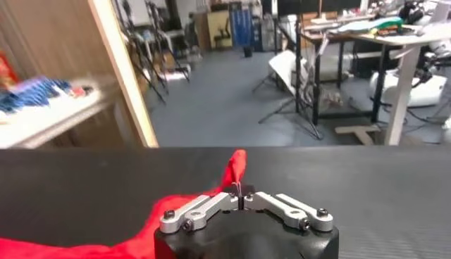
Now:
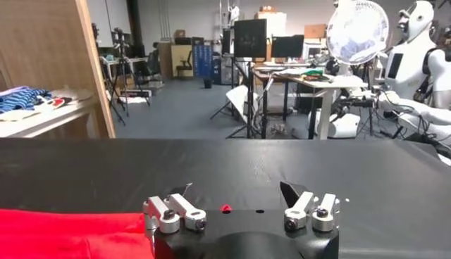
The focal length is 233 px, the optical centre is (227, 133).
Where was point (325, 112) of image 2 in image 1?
[406, 76]
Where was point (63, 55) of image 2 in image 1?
[86, 37]
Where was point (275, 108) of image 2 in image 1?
[327, 74]
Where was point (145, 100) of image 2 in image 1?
[184, 76]
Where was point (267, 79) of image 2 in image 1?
[320, 40]
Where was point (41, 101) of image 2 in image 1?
[59, 94]
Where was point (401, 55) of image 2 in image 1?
out of view
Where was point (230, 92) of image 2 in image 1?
[274, 60]
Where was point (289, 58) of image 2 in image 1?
[344, 11]
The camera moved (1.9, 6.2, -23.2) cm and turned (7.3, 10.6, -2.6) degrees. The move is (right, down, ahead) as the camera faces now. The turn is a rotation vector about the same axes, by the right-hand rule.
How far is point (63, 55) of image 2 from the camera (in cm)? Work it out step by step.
Match in image 1: (86, 37)
Lens distortion: small
With the camera's turn undone = (86, 37) rotated by (-7.3, -10.6, 2.6) degrees = (33, 52)
Parallax in x = 33 - 63 = -30 px
Pixels from centre = 33 - 227 = -194 px
Depth = (focal length * move right - pixels from centre * move ahead) / parallax = (233 * 1.9 - (-194) * (-23.2)) / (-30) = (442.7 - 4500.8) / (-30) = -4058.1 / (-30) = 135.3 cm
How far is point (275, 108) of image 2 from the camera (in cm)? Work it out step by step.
Match in image 1: (327, 74)
Lens distortion: small
With the camera's turn undone = (327, 74) rotated by (-7.3, -10.6, 2.6) degrees = (279, 111)
Parallax in x = 279 - 275 = 4 px, too small to triangulate
Depth: about 376.6 cm
